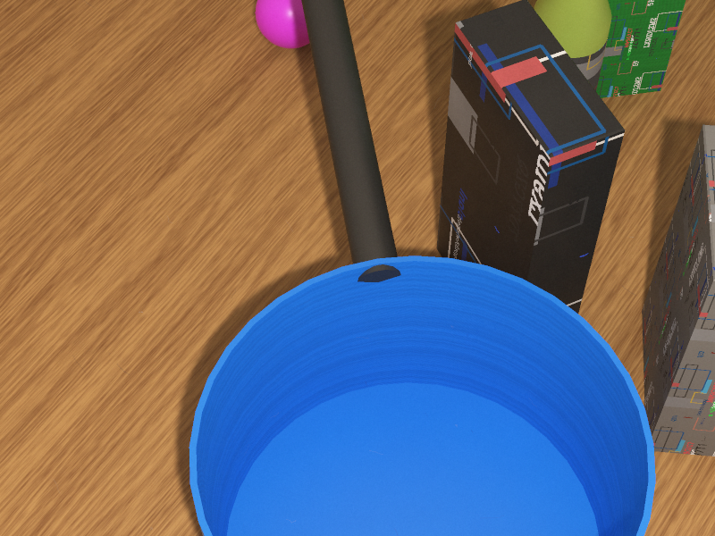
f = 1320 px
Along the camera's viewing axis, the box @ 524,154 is 0.595 m out.
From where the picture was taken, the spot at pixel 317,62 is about 0.673 m away.
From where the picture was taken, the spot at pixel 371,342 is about 0.675 m away.
